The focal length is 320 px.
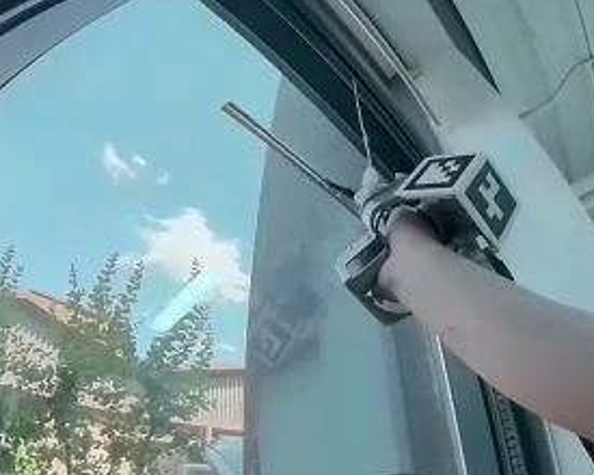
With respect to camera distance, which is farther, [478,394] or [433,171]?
[478,394]

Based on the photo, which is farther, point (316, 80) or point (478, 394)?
point (316, 80)

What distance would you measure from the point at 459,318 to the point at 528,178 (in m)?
0.63

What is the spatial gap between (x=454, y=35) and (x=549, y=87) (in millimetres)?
745

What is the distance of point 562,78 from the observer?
57.26 inches

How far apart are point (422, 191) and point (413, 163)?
0.54 meters

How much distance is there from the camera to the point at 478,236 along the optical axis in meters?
0.24

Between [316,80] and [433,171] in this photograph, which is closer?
[433,171]

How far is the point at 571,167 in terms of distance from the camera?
1.84 meters

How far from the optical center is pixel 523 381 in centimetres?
16.9

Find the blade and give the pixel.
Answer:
[288,156]

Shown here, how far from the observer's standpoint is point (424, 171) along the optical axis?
0.29 metres

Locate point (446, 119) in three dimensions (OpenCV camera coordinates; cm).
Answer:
(44.4, -38.9, 97.0)

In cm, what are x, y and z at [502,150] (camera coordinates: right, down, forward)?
(50.3, -25.1, 74.6)

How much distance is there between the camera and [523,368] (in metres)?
0.17

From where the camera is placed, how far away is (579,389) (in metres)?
0.14

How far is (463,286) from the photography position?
218mm

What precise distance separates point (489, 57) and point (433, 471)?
1.64 meters
